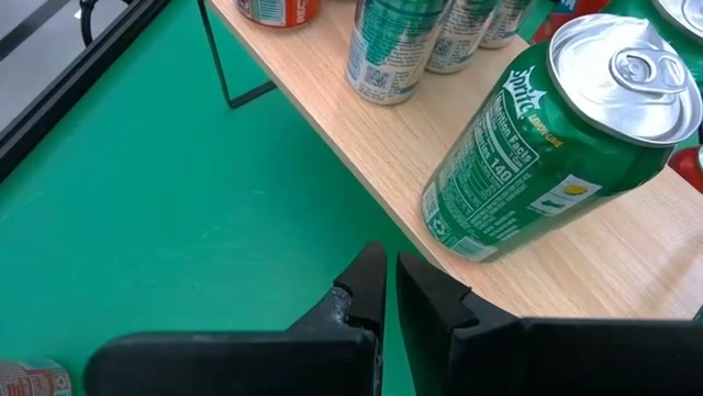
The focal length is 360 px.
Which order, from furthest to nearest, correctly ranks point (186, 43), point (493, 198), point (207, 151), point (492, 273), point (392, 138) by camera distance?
point (186, 43), point (207, 151), point (392, 138), point (492, 273), point (493, 198)

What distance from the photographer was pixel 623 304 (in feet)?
0.702

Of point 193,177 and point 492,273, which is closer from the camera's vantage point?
point 492,273

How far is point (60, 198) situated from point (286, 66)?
0.853 ft

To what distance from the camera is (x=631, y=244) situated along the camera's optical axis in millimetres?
233

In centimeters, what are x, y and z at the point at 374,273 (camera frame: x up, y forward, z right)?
(-1.7, 8.3, 0.5)

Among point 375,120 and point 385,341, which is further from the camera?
point 385,341

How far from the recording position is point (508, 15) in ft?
0.854

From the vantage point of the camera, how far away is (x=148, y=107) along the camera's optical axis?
0.383m

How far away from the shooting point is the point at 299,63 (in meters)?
0.254

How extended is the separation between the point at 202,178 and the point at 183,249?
0.242 feet

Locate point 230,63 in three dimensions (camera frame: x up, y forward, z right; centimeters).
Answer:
(16.3, 41.9, -14.7)

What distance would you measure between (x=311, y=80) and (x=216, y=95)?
20.0 cm

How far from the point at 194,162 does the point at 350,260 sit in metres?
0.189

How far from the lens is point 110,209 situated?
0.334 meters

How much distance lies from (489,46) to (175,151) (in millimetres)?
315

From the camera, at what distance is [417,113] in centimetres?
25.2

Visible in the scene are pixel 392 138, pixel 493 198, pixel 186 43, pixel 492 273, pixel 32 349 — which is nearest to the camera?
pixel 493 198

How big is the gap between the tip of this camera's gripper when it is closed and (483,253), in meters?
0.096

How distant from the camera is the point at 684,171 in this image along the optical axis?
31.3 centimetres

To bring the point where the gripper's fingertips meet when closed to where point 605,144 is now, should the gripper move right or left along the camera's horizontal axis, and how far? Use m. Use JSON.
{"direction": "right", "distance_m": 0.068}

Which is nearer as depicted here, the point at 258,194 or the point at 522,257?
the point at 522,257

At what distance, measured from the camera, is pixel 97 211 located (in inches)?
13.05

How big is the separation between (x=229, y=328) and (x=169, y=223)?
115 mm

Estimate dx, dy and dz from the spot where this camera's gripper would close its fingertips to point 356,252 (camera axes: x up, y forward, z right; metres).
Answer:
(-0.031, 0.244, -0.008)

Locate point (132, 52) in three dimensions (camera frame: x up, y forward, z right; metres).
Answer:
(0.173, 0.408, -0.258)

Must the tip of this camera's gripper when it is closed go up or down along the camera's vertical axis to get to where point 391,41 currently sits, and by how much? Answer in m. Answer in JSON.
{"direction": "up", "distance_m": 0.109}
